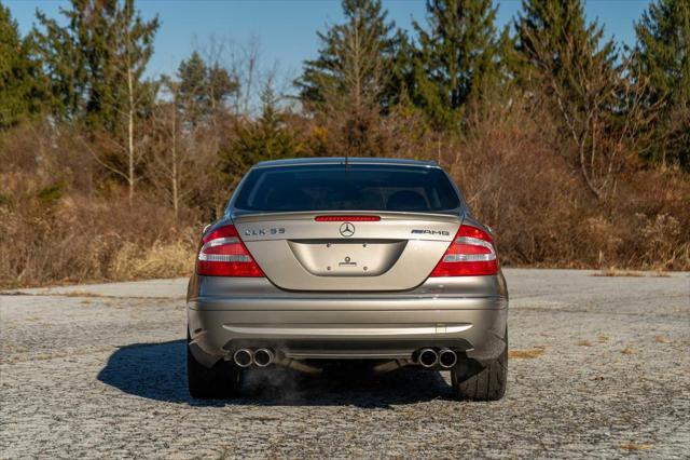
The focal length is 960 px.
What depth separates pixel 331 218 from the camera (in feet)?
17.5

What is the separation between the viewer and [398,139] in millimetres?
26969

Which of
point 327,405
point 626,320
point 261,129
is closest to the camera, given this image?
point 327,405

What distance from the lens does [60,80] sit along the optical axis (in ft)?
153

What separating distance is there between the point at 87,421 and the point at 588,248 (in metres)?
16.3

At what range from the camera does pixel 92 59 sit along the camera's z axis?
46.5 meters

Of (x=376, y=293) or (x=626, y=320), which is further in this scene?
(x=626, y=320)

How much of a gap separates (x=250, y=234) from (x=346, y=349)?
844mm

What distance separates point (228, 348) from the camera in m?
5.33

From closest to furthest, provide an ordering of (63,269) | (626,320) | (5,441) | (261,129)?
(5,441) < (626,320) < (63,269) < (261,129)

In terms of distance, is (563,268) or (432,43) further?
(432,43)

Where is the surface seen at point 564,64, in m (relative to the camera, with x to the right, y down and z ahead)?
(6.34, -4.78, 27.62)

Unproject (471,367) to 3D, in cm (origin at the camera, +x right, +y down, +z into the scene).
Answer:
(75, 81, 566)

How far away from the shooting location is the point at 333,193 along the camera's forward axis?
19.6 feet

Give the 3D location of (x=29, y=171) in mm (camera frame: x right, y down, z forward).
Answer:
(-13290, -2476, 40312)

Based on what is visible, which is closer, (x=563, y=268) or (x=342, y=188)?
(x=342, y=188)

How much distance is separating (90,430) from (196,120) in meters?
37.4

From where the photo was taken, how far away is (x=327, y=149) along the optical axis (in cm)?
2748

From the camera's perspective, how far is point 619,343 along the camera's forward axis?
28.3 feet

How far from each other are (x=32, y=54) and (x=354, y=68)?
1656 cm

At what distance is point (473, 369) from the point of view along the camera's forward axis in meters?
5.68

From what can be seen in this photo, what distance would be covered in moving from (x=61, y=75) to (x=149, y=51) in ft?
18.0

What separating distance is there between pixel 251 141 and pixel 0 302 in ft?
59.5
